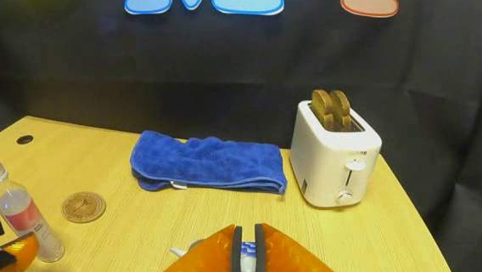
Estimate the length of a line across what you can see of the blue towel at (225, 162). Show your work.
Actual size ≈ 32.9 cm
Opposite edges: (131, 160), (282, 164)
Apparent size = sqrt((282 - 131)^2 + (164 - 160)^2) = 151 px
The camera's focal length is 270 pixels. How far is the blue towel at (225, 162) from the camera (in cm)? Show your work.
Depth = focal length * actual size / apparent size = 270 * 32.9 / 151 = 58.8 cm
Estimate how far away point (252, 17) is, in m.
0.560
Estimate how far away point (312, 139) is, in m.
0.481
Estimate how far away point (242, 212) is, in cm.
46.8
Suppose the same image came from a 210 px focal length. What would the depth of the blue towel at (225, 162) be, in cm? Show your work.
Depth = focal length * actual size / apparent size = 210 * 32.9 / 151 = 45.8 cm
